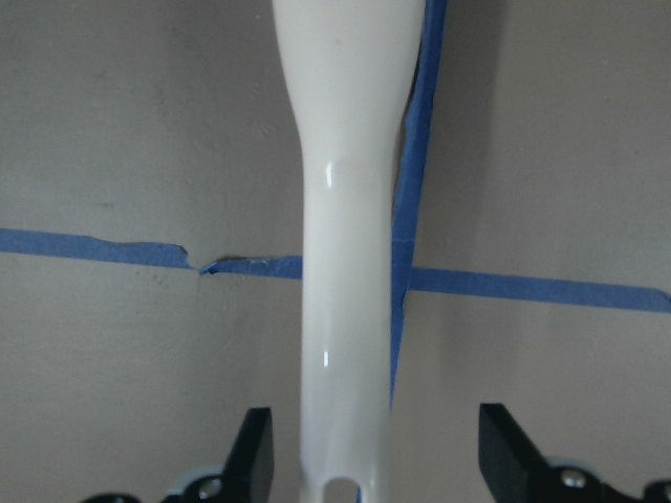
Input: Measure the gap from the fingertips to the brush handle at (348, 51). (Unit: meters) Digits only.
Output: 0.115
